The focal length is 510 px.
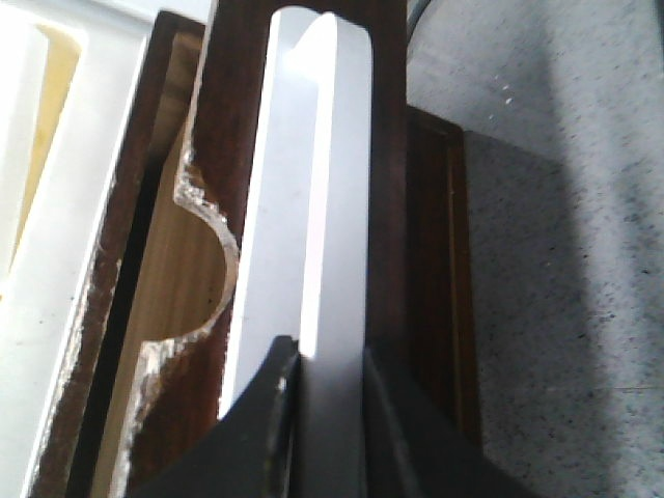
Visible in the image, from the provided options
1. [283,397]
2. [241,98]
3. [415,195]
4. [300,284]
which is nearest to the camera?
[283,397]

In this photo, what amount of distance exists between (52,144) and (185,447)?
177 millimetres

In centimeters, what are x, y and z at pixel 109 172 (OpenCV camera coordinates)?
(-10.5, -2.6, 24.1)

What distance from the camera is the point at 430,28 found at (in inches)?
17.54

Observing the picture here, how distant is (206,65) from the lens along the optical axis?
147 mm

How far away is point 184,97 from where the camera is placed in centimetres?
27.3

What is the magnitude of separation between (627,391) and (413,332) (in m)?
0.10

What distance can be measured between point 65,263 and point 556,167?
246 mm

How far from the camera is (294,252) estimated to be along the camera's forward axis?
4.89 inches

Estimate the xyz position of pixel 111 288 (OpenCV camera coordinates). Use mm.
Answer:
(-94, 26, 219)

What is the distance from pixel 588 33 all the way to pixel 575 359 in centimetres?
17.3

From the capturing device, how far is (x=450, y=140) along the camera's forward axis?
342 mm

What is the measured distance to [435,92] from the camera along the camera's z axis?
0.41m

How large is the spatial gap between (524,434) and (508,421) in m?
0.01

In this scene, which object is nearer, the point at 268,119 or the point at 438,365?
the point at 268,119

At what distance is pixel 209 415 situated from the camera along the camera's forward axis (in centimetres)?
11.8

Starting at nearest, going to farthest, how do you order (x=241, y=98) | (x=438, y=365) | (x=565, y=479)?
1. (x=241, y=98)
2. (x=565, y=479)
3. (x=438, y=365)

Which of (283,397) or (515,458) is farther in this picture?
(515,458)

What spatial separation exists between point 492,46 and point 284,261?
295 mm

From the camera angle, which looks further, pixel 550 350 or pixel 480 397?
pixel 480 397

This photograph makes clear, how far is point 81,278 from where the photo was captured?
0.22 m

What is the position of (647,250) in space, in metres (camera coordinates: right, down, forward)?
(0.135, 0.009, 0.221)

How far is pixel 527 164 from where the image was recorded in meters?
0.30
